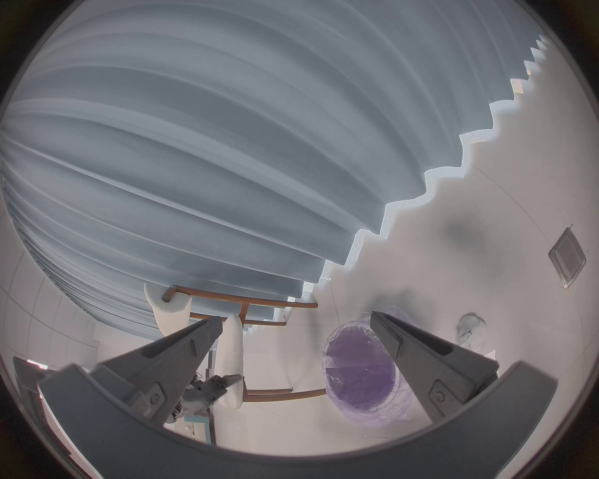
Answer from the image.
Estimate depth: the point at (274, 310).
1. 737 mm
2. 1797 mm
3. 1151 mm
3
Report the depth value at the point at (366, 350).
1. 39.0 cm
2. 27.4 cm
1
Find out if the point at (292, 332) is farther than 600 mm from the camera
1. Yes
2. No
1
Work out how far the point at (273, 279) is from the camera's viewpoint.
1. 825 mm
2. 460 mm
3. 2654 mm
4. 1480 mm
1
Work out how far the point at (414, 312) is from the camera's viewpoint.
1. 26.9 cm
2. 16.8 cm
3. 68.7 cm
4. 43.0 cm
4
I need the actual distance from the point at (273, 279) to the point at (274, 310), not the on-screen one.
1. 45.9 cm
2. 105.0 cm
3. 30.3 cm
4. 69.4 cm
1
